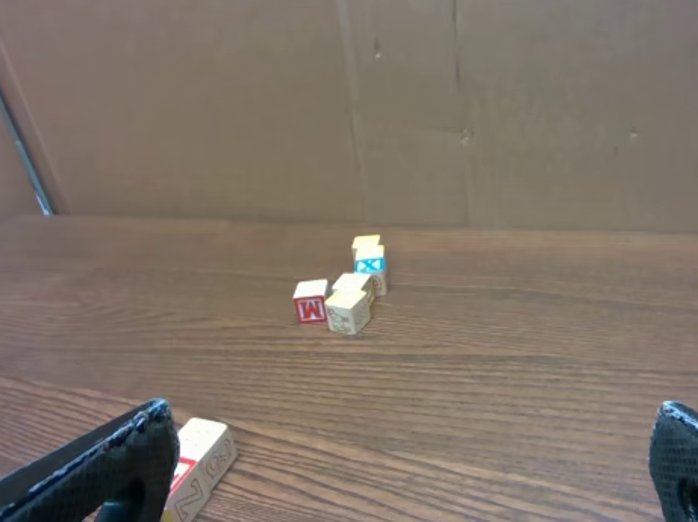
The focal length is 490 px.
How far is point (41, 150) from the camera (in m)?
0.896
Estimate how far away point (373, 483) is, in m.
0.305
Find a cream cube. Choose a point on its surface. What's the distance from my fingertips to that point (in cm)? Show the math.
Where the fingertips would meet: pixel (409, 427), depth ≈ 9.5 cm
Cream cube: pixel (349, 309), depth ≈ 44.1 cm
Ahead = object depth - fingertip depth = 44.1 - 9.5 = 34.6 cm
Right of the fingertips ≈ -5.5 cm
Down from the fingertips ≈ 2.1 cm
Distance = √(ahead² + right² + down²) = √(34.6² + (-5.5)² + 2.1²) = 35.1 cm
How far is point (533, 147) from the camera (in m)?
0.579
